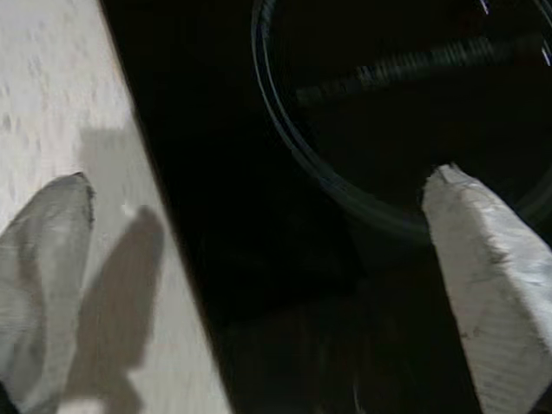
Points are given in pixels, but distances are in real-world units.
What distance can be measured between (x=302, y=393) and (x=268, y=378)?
0.016 m

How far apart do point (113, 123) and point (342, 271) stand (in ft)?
0.411

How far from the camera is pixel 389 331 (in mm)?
266

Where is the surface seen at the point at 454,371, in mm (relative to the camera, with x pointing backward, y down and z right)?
(-271, 77, 82)

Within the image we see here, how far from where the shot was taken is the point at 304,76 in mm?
288

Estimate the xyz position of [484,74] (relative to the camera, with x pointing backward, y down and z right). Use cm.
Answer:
(-32.8, -7.3, 11.4)

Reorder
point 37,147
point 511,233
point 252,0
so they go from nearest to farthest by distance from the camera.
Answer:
point 511,233 → point 37,147 → point 252,0

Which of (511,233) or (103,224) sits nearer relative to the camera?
(511,233)

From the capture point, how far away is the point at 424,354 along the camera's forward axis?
268mm

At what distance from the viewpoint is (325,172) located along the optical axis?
0.278 m

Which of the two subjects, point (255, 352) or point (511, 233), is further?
point (255, 352)

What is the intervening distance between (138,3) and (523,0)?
230 millimetres

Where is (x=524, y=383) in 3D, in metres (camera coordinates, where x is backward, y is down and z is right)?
(-0.090, 0.027, 0.037)

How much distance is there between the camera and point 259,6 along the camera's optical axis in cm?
29.1

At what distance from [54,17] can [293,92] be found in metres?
0.120

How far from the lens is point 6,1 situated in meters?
0.250

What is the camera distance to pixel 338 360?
0.835 ft

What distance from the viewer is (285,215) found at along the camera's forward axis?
0.265 meters

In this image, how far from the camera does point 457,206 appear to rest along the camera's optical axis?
0.118 m

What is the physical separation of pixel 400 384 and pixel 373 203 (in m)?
0.085

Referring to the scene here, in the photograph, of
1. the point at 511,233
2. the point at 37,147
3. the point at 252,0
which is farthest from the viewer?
the point at 252,0

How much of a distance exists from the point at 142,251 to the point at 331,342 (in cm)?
9.3
